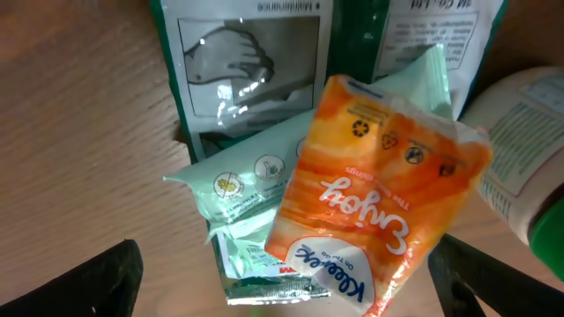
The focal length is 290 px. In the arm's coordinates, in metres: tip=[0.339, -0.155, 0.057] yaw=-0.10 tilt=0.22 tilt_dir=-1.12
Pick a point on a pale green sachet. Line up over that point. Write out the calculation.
Pale green sachet: pixel (256, 176)
Going straight down, the gripper lands at: (276, 243)
Offset right in the image ≈ -0.006 m
Offset up in the image ≈ 0.006 m
Image right, in the arm's axes = (cos(yaw), sin(yaw)) = (cos(-0.10), sin(-0.10)) = (0.995, -0.100)
Image up, in the arm's axes = (-sin(yaw), cos(yaw)) = (0.100, 0.995)
Move = offset right * image right + offset up * image up = -0.006 * (0.995, -0.100) + 0.006 * (0.100, 0.995) = (-0.005, 0.007) m
Target = tip + move = (0.339, -0.155) + (-0.005, 0.007) = (0.334, -0.148) m
Distance to move = sqrt((-0.005)^2 + 0.007^2) = 0.009 m
Lined up before the move (within 0.02 m)? 0.009 < 0.02, so yes
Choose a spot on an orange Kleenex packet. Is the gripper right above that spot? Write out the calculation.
Orange Kleenex packet: pixel (379, 194)
Going straight down, the gripper lands at: (276, 243)
Offset right in the image ≈ 0.032 m
Offset up in the image ≈ 0.022 m
Image right, in the arm's axes = (cos(yaw), sin(yaw)) = (cos(-0.10), sin(-0.10)) = (0.995, -0.100)
Image up, in the arm's axes = (-sin(yaw), cos(yaw)) = (0.100, 0.995)
Move = offset right * image right + offset up * image up = 0.032 * (0.995, -0.100) + 0.022 * (0.100, 0.995) = (0.034, 0.019) m
Target = tip + move = (0.339, -0.155) + (0.034, 0.019) = (0.373, -0.136) m
Distance to move = sqrt(0.034^2 + 0.019^2) = 0.039 m
Lined up (within 0.02 m)? 0.039 >= 0.02, so no
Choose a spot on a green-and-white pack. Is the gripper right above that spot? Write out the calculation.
Green-and-white pack: pixel (247, 53)
Going straight down, the gripper lands at: (276, 243)
Offset right in the image ≈ -0.006 m
Offset up in the image ≈ 0.053 m
Image right, in the arm's axes = (cos(yaw), sin(yaw)) = (cos(-0.10), sin(-0.10)) = (0.995, -0.100)
Image up, in the arm's axes = (-sin(yaw), cos(yaw)) = (0.100, 0.995)
Move = offset right * image right + offset up * image up = -0.006 * (0.995, -0.100) + 0.053 * (0.100, 0.995) = (-0.001, 0.053) m
Target = tip + move = (0.339, -0.155) + (-0.001, 0.053) = (0.338, -0.102) m
Distance to move = sqrt((-0.001)^2 + 0.053^2) = 0.053 m
Lined up (within 0.02 m)? 0.053 >= 0.02, so no
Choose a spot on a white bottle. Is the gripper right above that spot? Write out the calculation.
White bottle: pixel (520, 132)
Going straight down, the gripper lands at: (276, 243)
Offset right in the image ≈ 0.100 m
Offset up in the image ≈ 0.026 m
Image right, in the arm's axes = (cos(yaw), sin(yaw)) = (cos(-0.10), sin(-0.10)) = (0.995, -0.100)
Image up, in the arm's axes = (-sin(yaw), cos(yaw)) = (0.100, 0.995)
Move = offset right * image right + offset up * image up = 0.100 * (0.995, -0.100) + 0.026 * (0.100, 0.995) = (0.102, 0.016) m
Target = tip + move = (0.339, -0.155) + (0.102, 0.016) = (0.441, -0.139) m
Distance to move = sqrt(0.102^2 + 0.016^2) = 0.103 m
Lined up (within 0.02 m)? 0.103 >= 0.02, so no
